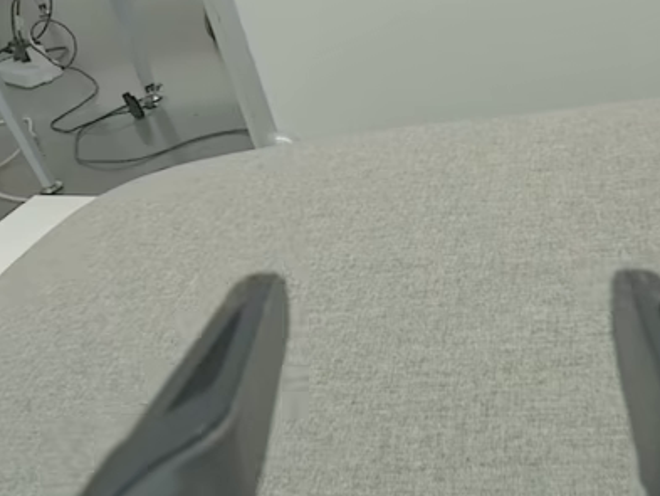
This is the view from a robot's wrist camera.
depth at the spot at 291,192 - 43.1 cm
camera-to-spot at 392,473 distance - 25.0 cm
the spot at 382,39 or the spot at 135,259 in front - the spot at 135,259
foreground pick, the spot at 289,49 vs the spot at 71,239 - the spot at 71,239
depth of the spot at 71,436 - 31.4 cm
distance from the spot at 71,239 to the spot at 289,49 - 32.6 cm
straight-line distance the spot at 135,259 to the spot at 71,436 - 12.0 cm
